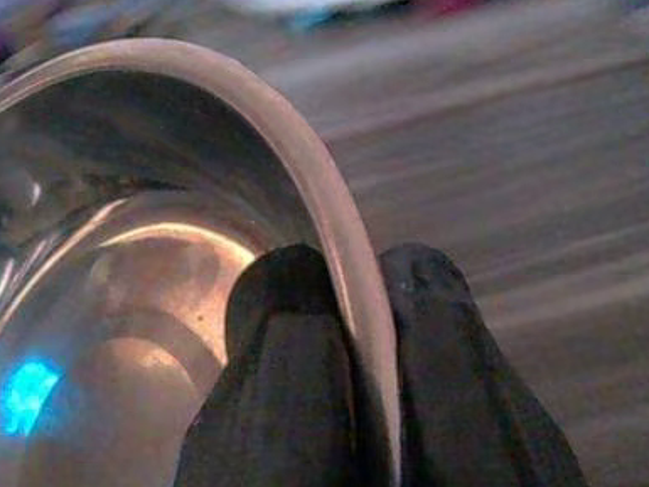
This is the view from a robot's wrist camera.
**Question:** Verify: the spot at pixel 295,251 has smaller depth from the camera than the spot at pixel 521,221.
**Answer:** yes

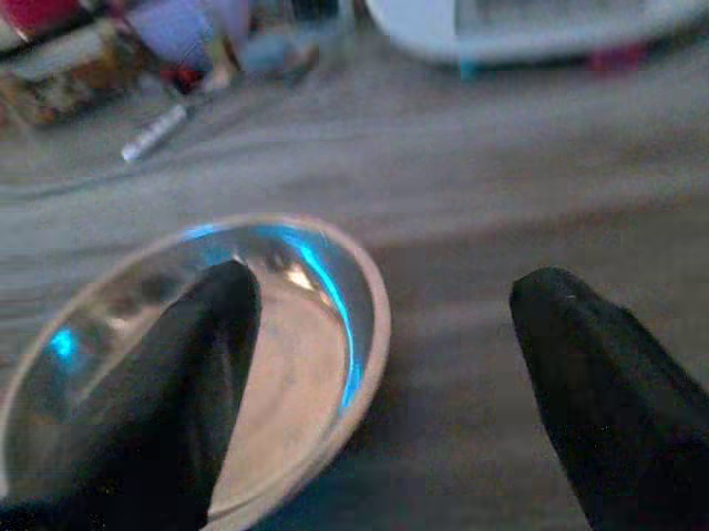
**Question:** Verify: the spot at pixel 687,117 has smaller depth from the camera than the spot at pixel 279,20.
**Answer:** yes

